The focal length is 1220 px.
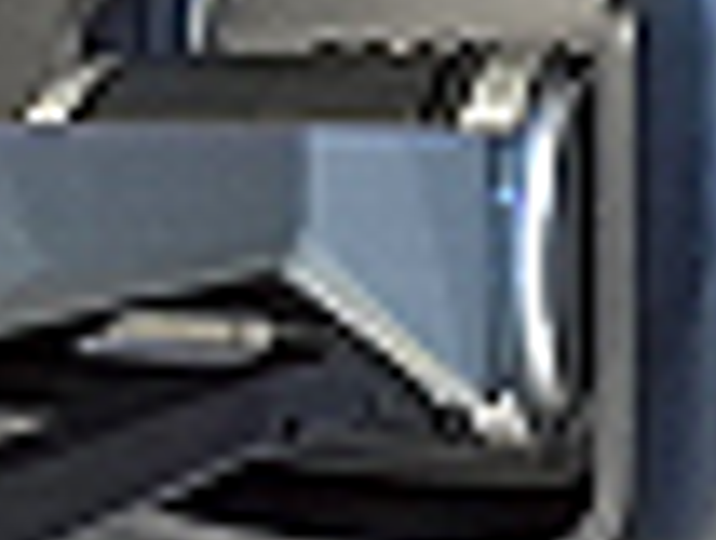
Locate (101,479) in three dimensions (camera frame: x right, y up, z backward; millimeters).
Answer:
(-43, -36, -216)

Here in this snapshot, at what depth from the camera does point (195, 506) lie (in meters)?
0.45

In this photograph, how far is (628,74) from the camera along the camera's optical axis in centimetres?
34.8

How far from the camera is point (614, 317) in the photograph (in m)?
0.36

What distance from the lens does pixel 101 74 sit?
40.0 centimetres

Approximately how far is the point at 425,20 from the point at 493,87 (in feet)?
0.46

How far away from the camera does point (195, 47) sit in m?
0.51

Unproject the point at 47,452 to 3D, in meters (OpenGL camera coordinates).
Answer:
(-0.051, -0.030, -0.210)

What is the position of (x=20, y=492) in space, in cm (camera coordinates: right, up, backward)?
(-5.2, -3.5, -19.9)

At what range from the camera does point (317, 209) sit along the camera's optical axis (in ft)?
0.83

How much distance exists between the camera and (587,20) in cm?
42.7

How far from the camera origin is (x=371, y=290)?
0.28 meters

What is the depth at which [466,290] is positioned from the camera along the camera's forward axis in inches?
12.03
